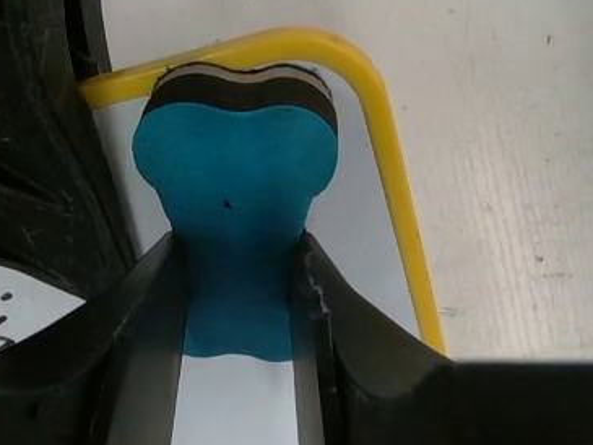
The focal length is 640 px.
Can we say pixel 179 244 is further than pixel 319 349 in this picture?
Yes

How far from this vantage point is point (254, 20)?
293 millimetres

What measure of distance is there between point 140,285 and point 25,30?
0.158ft

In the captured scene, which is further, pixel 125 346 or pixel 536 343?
pixel 536 343

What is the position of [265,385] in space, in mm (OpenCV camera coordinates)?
(-9, 48, 193)

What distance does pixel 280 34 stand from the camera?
0.416ft

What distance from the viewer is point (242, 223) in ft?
0.432

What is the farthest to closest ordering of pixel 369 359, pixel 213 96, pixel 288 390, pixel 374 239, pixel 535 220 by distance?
pixel 535 220
pixel 288 390
pixel 374 239
pixel 213 96
pixel 369 359

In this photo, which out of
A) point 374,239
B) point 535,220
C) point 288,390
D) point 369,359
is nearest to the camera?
point 369,359

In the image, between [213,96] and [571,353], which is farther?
[571,353]

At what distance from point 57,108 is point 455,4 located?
8.19 inches

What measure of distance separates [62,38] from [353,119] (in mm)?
61

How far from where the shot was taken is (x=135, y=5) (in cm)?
30.2

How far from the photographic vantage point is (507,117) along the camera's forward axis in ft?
0.912

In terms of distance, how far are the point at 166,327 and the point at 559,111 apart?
0.723ft

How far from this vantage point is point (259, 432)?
8.13 inches

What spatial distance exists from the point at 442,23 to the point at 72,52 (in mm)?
194

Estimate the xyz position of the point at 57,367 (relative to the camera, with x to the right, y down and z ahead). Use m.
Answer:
(-0.027, 0.016, 0.072)

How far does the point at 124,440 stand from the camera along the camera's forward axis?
0.272 feet

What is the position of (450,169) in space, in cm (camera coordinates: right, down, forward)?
(6.8, -2.4, 28.5)

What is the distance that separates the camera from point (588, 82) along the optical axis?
0.271 metres

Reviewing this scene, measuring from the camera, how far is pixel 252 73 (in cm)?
12.6

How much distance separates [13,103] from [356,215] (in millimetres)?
79
